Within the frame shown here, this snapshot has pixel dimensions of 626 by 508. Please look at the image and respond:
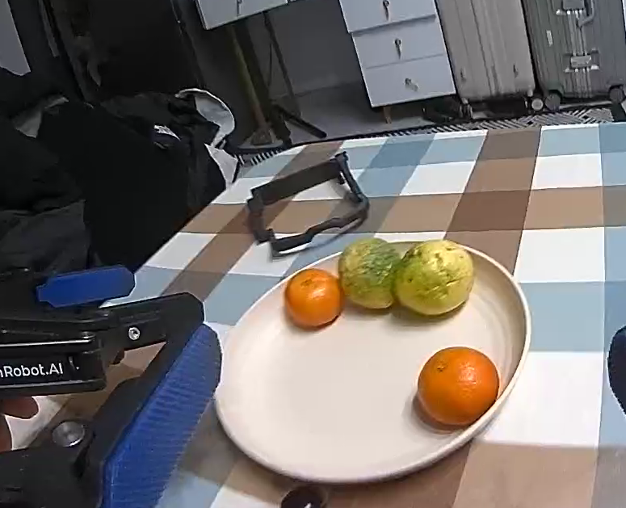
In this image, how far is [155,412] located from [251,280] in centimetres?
35.5

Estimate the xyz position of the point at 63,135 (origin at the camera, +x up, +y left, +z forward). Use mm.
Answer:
(197, 466, 809)

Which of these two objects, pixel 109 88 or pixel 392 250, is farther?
pixel 109 88

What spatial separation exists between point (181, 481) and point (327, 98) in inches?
90.43

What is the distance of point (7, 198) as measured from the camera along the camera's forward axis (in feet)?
2.270

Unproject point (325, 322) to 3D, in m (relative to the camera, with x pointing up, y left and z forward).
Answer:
(-0.048, -0.008, 0.345)

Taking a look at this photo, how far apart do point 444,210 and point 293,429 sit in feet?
0.795

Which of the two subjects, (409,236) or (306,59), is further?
(306,59)

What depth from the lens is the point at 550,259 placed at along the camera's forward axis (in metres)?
0.325

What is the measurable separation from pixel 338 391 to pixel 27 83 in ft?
2.782

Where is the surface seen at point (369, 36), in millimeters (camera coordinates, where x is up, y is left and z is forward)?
(801, -190, 1709)

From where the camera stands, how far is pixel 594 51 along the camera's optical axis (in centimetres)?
136.9

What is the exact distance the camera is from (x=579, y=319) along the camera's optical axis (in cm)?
27.1

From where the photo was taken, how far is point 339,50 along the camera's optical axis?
7.272 ft

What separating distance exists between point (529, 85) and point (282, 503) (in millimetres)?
1708

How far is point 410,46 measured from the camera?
1.670m

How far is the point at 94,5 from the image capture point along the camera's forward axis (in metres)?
2.060

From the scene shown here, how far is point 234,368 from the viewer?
320mm

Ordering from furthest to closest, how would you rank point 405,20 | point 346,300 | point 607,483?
point 405,20
point 346,300
point 607,483

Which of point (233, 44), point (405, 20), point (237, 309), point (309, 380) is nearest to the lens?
point (309, 380)

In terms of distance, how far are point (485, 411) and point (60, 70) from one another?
9.737 feet

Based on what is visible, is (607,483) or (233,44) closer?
(607,483)

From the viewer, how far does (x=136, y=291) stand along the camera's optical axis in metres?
0.497
